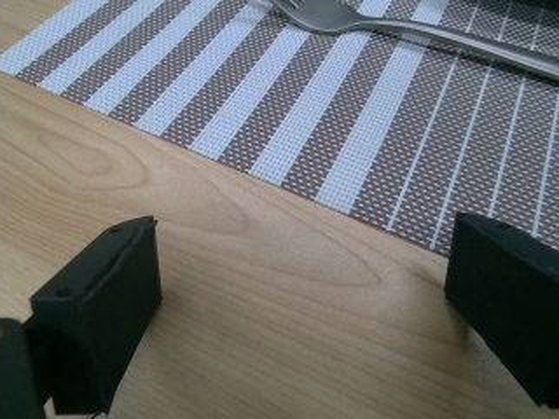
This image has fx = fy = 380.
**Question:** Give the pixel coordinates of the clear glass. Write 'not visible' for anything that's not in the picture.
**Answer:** not visible

